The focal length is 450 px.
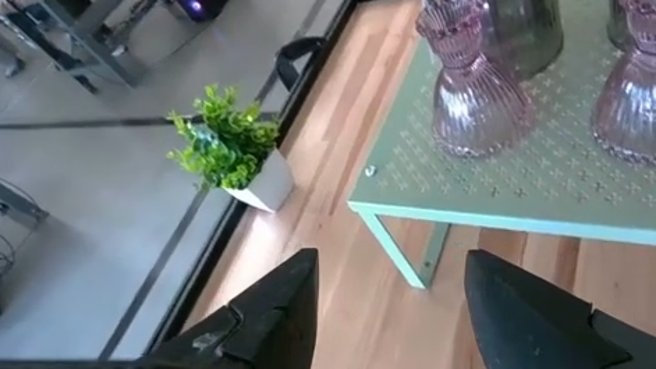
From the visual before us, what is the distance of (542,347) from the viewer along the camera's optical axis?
0.218 feet

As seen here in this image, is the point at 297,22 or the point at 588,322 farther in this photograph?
the point at 297,22

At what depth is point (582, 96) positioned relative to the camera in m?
0.294

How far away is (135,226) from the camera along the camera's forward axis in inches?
90.56

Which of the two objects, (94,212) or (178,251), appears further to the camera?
(94,212)

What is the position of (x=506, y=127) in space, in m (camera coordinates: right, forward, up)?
(0.118, 0.293, 0.038)

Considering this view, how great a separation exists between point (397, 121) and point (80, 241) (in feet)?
8.270

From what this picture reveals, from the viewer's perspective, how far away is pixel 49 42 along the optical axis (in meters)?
3.352

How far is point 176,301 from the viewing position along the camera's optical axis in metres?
0.560

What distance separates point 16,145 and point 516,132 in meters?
4.422

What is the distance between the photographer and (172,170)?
246.7 cm

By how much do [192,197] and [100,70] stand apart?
71.64 inches

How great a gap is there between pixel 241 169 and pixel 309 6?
2710 millimetres

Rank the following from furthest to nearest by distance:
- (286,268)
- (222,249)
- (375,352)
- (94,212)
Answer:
1. (94,212)
2. (222,249)
3. (375,352)
4. (286,268)

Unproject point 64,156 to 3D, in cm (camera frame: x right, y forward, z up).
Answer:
(-183.1, 321.4, 19.2)

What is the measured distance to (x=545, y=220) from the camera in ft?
0.843

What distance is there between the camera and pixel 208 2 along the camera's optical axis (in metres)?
3.539

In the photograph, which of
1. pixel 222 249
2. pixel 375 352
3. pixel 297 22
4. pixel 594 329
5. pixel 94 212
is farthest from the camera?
pixel 297 22

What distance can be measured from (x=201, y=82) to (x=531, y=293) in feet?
10.129

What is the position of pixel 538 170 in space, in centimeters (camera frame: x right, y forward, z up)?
(13.3, 27.8, 0.9)

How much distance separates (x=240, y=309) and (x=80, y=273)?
2.534 metres

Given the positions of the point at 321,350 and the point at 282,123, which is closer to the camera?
the point at 321,350

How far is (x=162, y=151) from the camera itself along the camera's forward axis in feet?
8.674
